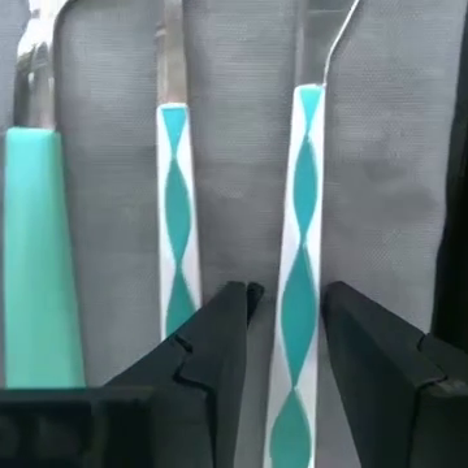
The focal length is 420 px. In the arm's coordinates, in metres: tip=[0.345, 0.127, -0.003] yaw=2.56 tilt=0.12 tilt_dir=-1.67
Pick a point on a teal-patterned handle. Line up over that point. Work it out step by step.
Teal-patterned handle: at (297, 234)
Where the gripper would land: (295, 306)
Error right in the picture ≈ 0.000 m
Error up in the picture ≈ 0.020 m
Picture right, in the arm's axes = (cos(yaw), sin(yaw)) = (cos(2.56), sin(2.56)) = (-0.836, 0.549)
Picture up, in the arm's axes = (-sin(yaw), cos(yaw)) = (-0.549, -0.836)
Move = error right · picture right + error up · picture up = 0.000 · (-0.836, 0.549) + 0.020 · (-0.549, -0.836) = (-0.011, -0.017) m
Target = tip + move = (0.345, 0.127) + (-0.011, -0.017) = (0.334, 0.110) m
Length of the move = √((-0.011)² + (-0.017)²) = 0.02025 m
Lined up before the move (within 0.02 m)? 0.02025 ≥ 0.02, so no
